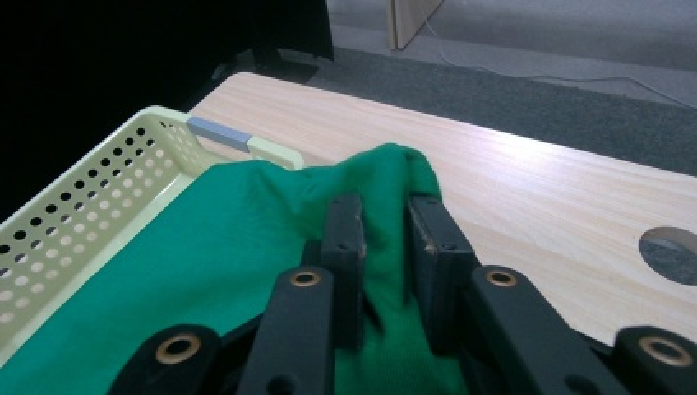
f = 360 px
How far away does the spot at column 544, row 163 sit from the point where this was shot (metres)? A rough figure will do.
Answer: 0.3
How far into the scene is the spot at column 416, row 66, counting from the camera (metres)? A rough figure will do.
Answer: 1.6
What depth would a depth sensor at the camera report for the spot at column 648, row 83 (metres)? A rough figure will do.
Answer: 1.3
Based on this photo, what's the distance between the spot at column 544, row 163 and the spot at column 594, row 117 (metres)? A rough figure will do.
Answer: 1.2
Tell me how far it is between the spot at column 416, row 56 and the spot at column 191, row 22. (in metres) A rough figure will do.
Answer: 1.0
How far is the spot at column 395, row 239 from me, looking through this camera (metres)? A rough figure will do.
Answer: 0.1
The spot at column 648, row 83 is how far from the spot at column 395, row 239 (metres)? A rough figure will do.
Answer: 1.7
